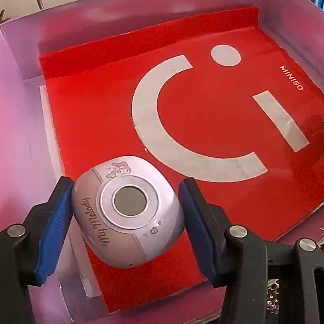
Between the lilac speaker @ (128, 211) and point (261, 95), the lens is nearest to the lilac speaker @ (128, 211).
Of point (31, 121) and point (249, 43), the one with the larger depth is point (249, 43).
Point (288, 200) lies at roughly 16 centimetres from the camera.
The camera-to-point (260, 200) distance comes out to 16 centimetres.
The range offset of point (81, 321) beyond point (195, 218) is 2 centimetres.
